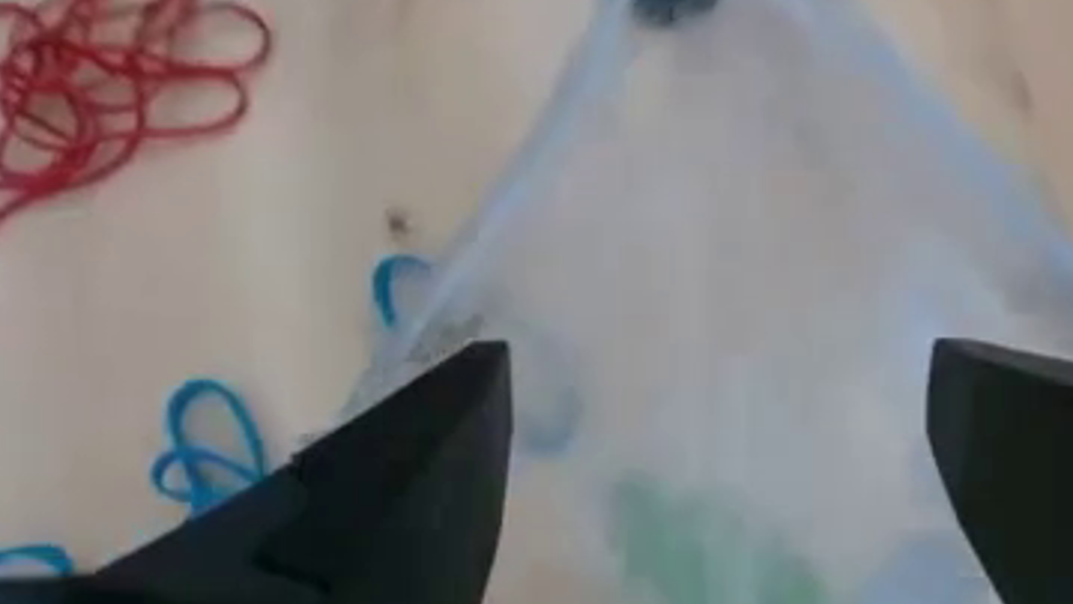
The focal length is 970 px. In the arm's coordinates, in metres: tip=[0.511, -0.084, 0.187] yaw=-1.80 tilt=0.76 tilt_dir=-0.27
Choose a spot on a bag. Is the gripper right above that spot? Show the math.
Bag: at (757, 222)
Spot straight below the gripper: (641, 526)
Error right in the picture ≈ 0.038 m
Error up in the picture ≈ 0.094 m
Picture right, in the arm's axes = (cos(yaw), sin(yaw)) = (cos(-1.80), sin(-1.80)) = (-0.227, -0.974)
Picture up, in the arm's axes = (-sin(yaw), cos(yaw)) = (0.974, -0.227)
Move = error right × picture right + error up × picture up = 0.038 × (-0.227, -0.974) + 0.094 × (0.974, -0.227) = (0.083, -0.058) m
Target = tip + move = (0.511, -0.084) + (0.083, -0.058) = (0.594, -0.142) m
Distance to move = √(0.083² + (-0.058)²) = 0.101 m
Lined up (within 0.02 m)? 0.101 ≥ 0.02, so no
